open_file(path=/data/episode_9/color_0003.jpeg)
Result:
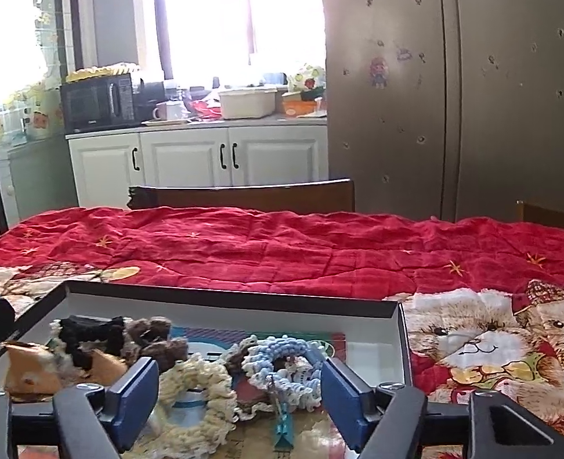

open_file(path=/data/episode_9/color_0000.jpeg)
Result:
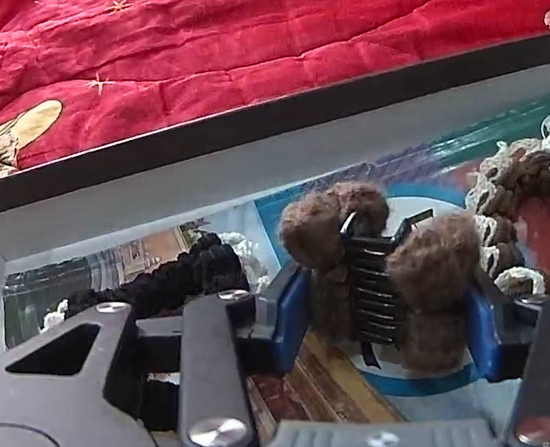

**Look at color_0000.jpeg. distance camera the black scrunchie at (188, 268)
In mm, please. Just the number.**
163

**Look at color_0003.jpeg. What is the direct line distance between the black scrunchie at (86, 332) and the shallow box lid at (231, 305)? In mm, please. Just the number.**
125

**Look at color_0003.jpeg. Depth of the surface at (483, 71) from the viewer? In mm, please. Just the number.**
1224

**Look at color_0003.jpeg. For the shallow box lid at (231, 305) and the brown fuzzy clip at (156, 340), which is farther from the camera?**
shallow box lid

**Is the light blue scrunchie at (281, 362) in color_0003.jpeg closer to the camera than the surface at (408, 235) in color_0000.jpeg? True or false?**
False

